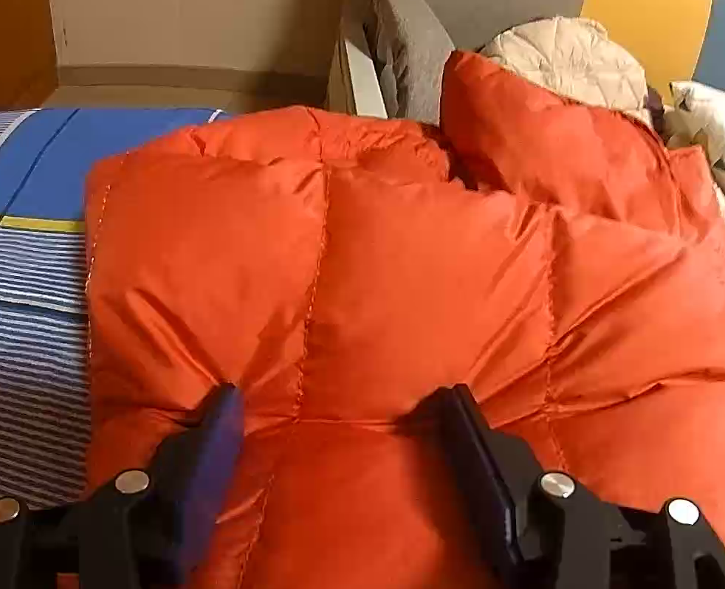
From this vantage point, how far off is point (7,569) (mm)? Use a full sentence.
Relative to the camera, point (7,569) sits at a depth of 46 mm.
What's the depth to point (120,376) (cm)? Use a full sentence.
The range from the camera to point (120,376) is 10.6 cm.
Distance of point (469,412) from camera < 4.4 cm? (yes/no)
No
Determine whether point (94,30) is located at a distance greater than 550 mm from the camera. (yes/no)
Yes
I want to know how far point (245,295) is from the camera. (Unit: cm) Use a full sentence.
The estimated depth of point (245,295) from the camera is 11.7 cm.
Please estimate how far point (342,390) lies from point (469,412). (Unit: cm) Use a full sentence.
Point (342,390) and point (469,412) are 3.3 cm apart.
